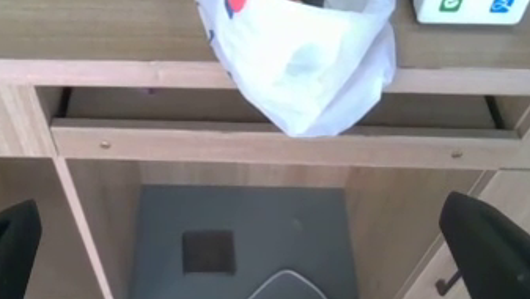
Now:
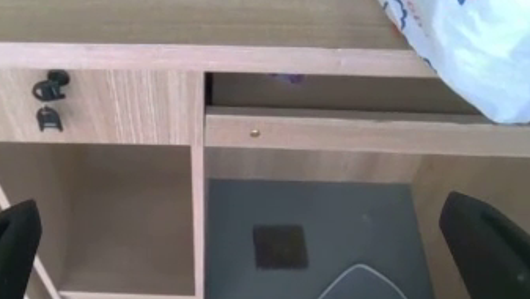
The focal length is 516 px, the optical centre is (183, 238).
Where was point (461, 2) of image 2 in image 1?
[231, 16]
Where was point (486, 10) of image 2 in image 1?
[253, 24]
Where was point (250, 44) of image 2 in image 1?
[65, 58]
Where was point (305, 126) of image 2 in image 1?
[152, 137]
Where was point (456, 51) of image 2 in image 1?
[238, 64]
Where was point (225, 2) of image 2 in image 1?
[53, 15]
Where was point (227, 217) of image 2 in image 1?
[157, 223]
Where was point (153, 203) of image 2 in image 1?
hidden
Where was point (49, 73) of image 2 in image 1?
out of view
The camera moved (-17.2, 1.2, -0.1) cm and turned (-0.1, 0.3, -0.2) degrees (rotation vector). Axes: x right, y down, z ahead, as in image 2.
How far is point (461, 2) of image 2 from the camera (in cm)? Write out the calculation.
Same point in image 1: (231, 16)
Lens distortion: small
Corrected for the turn = (231, 16) rotated by (0.1, -0.3, 0.2) degrees = (229, 15)
Disparity in x = 229 - 461 = -232 px
Pixels from centre = 229 - 183 = 46 px
Depth = (focal length * move right - pixels from centre * move ahead) / disparity = (516 * (-17.2) - 46 * (-0.1)) / (-232) = (-8875.2 - (-4.6)) / (-232) = -8870.6 / (-232) = 38.2 cm
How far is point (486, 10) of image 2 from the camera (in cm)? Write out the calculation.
Same point in image 1: (253, 24)
Lens distortion: too large to triangulate
Depth by eye ≈ 36.7 cm
